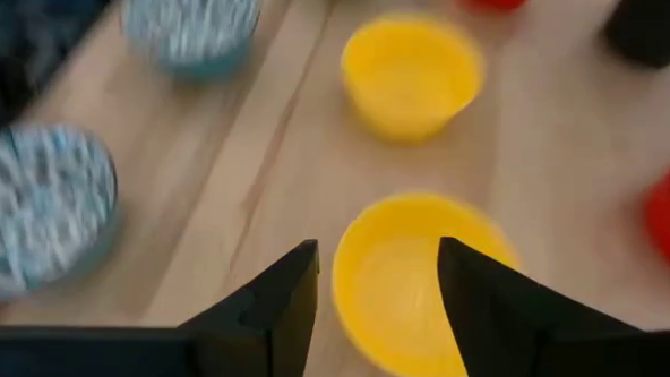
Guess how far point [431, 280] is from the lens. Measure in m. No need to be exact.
0.26 m.
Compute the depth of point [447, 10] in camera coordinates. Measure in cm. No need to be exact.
40 cm.
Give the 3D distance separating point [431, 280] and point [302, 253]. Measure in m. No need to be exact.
0.19 m.
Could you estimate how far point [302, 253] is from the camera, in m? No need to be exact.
0.09 m.
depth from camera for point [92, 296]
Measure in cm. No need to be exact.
25 cm.
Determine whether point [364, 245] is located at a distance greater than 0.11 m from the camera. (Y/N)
Y.
